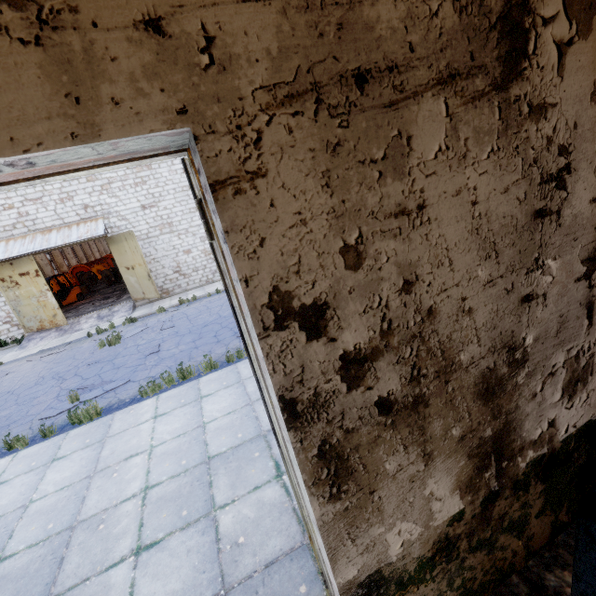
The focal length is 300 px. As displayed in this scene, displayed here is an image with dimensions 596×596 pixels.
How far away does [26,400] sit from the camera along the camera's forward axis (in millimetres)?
9039

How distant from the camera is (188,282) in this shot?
62.4 feet

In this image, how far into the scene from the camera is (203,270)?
756 inches

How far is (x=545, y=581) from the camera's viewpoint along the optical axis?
2.59 meters

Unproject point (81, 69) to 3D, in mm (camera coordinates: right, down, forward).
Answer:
(-667, -704, 918)

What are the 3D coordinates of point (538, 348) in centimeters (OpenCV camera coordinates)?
(169, 36, 209)

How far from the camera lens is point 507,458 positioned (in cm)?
224

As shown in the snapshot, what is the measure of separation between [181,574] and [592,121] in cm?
554

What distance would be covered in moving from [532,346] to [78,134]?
2.71m

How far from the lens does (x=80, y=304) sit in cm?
2161

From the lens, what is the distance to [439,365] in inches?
69.4

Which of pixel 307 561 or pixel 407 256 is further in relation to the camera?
pixel 307 561

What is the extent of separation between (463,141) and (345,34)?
29.6 inches

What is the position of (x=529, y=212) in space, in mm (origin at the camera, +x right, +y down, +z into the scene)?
(1373, -506, 1769)

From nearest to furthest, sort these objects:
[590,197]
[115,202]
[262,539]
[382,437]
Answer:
[382,437] → [590,197] → [262,539] → [115,202]

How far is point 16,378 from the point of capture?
11.2 metres

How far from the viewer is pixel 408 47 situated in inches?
50.5

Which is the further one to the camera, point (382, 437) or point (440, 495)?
point (440, 495)

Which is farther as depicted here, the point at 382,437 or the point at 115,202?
the point at 115,202

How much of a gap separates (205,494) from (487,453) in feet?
13.0

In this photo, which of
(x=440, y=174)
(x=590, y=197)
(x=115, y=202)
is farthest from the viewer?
(x=115, y=202)

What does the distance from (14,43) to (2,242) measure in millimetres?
20180

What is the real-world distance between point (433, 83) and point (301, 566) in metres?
4.35
